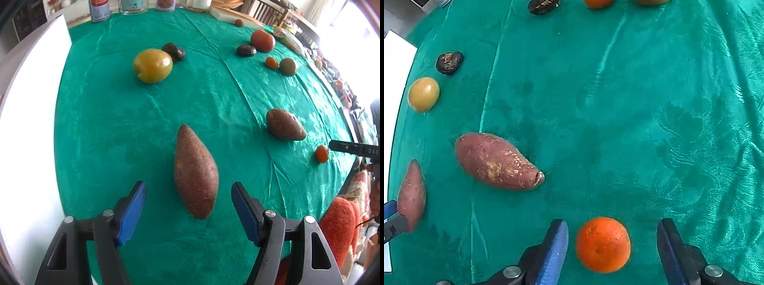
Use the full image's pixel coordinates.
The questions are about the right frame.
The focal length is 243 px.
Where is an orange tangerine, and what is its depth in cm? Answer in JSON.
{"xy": [602, 244], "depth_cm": 10.4}
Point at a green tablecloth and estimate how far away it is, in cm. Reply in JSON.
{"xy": [725, 128], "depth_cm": 14.5}
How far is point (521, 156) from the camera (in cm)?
17.0
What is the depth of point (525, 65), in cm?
22.0
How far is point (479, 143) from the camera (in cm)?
16.5
